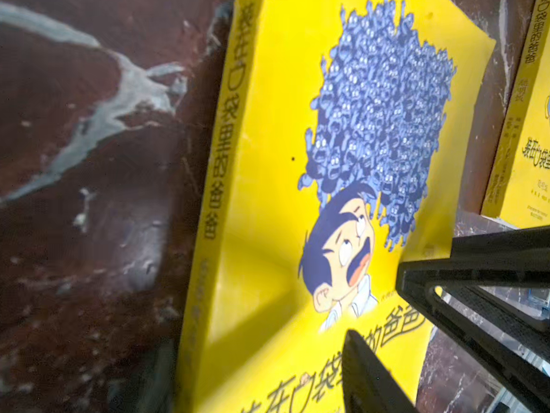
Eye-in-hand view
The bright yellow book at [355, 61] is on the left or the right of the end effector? right
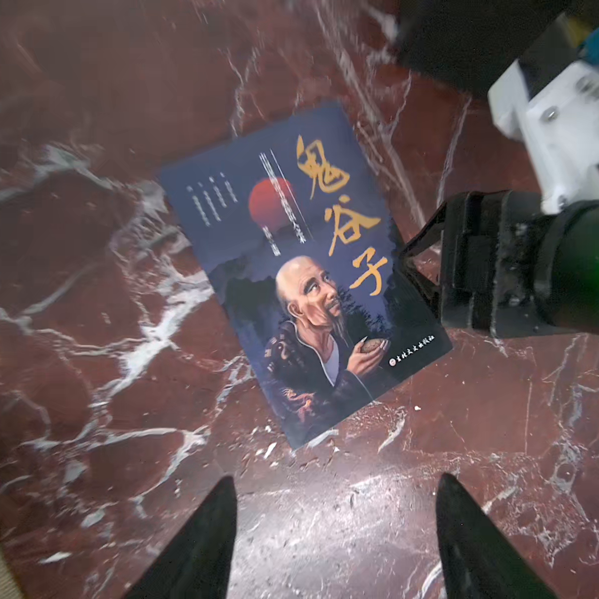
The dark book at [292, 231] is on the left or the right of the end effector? left
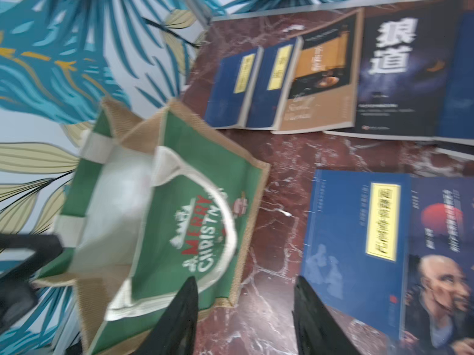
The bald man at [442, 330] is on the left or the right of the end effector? right
